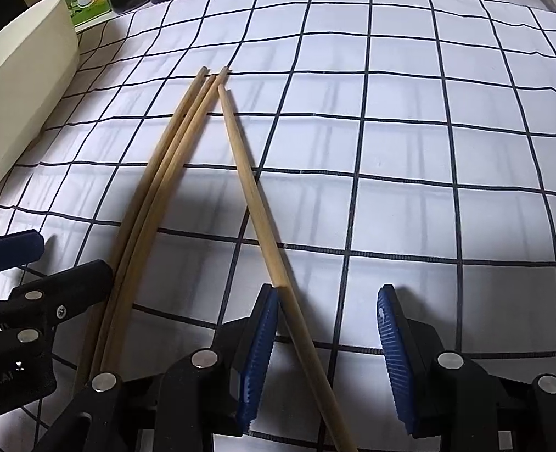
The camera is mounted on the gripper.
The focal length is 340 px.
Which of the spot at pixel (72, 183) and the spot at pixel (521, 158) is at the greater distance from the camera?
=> the spot at pixel (72, 183)
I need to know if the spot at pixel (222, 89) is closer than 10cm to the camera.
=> no
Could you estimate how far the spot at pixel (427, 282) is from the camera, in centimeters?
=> about 12.2cm
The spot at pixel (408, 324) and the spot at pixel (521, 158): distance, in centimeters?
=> about 11.4cm
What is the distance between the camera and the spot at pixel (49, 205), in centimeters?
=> about 18.8cm
